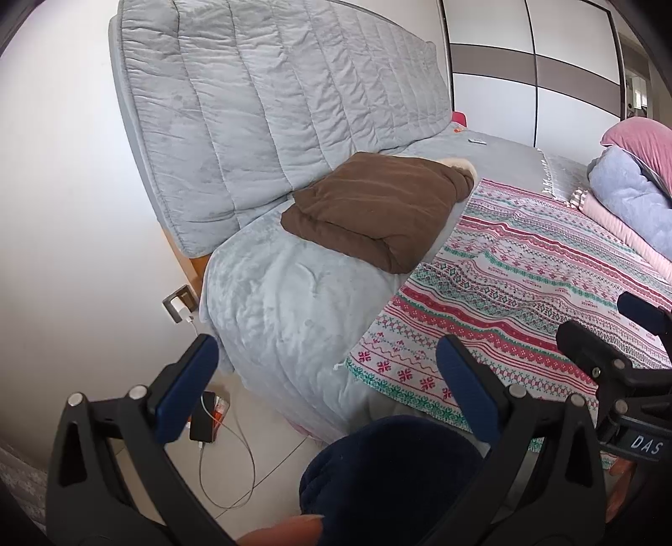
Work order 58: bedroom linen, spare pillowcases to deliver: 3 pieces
Prompt: How far apart are the spot at (x=309, y=154) and the grey plush bedcover at (x=286, y=302) in real space, point to point?
Response: Roughly 37.7 centimeters in a straight line.

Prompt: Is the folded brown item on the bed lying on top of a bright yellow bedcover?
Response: No, the bedcover beneath it is light grey.

Prompt: Depth estimate for the spot at (x=164, y=329), please.
Response: I'd estimate 62.2 centimeters.

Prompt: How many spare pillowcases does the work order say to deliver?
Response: 3 pieces

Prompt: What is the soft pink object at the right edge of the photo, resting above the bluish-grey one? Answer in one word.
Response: Pillow

Prompt: Estimate how far from the lens the wall socket at (x=181, y=303) is.
Response: Close to 59.2 centimeters.

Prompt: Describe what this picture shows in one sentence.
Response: Black gripper jaws with dark blue pads are held in front of a bed with a grey cover, a folded brown cloth, a colourful patterned textile and some pillows, with a white wardrobe behind.

Prompt: Which of the spot at (x=477, y=147) or the grey plush bedcover at (x=286, y=302) is the shorter distance from the camera?
Response: the grey plush bedcover at (x=286, y=302)

